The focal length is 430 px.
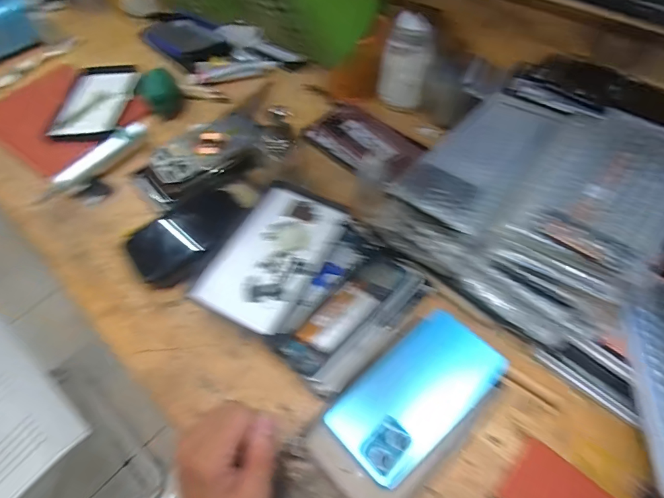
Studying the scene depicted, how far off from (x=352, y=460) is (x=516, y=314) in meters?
0.190

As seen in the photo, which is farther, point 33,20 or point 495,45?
point 33,20

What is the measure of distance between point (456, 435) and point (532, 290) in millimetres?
140

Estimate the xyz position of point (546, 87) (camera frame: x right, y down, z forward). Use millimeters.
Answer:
(224, -171, 479)

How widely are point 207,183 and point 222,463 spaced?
0.351 meters

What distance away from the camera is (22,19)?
0.704m

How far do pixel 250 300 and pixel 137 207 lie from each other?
0.716ft

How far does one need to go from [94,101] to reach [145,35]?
0.161m

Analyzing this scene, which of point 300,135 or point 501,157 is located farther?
point 300,135

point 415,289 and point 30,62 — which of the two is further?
point 30,62

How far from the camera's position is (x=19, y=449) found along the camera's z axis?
1.970 ft

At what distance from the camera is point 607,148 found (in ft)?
1.283

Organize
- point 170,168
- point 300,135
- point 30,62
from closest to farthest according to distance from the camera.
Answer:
point 170,168, point 300,135, point 30,62

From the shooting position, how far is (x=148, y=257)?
45.6 cm

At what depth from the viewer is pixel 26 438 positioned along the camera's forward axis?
610 mm

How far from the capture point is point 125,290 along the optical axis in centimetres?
45.7

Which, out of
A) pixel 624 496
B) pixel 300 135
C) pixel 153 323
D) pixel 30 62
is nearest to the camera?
pixel 624 496

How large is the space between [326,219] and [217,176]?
0.572 ft

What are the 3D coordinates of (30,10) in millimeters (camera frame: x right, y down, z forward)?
(-547, -433, 713)

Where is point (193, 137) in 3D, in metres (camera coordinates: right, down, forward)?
(-0.187, -0.150, 0.554)

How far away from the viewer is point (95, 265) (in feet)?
1.563

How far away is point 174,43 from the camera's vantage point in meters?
0.749

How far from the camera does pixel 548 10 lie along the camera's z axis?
485 mm
